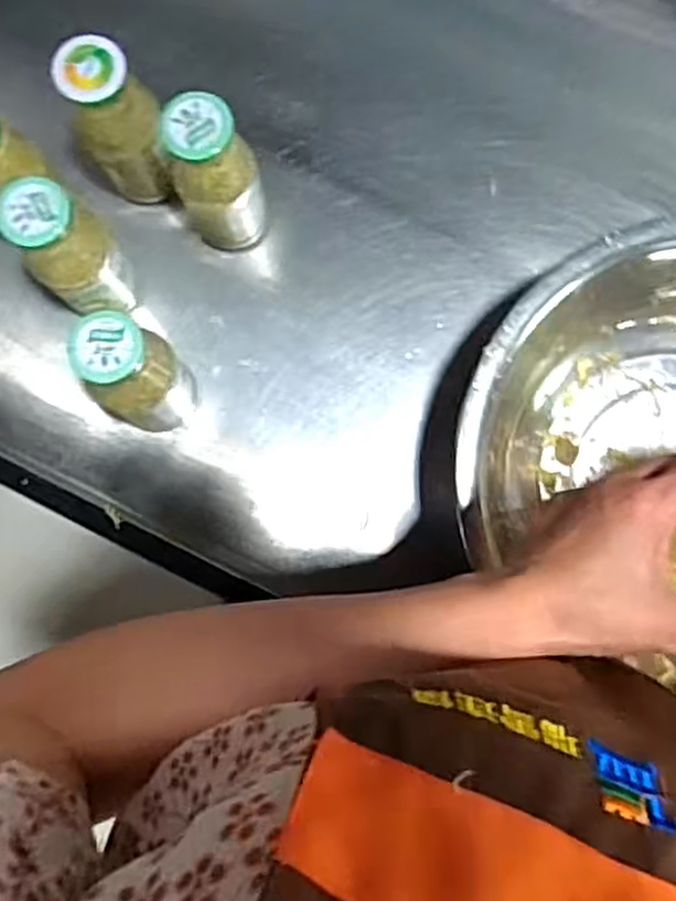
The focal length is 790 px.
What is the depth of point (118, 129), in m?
0.59
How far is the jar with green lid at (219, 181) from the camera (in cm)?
61.9
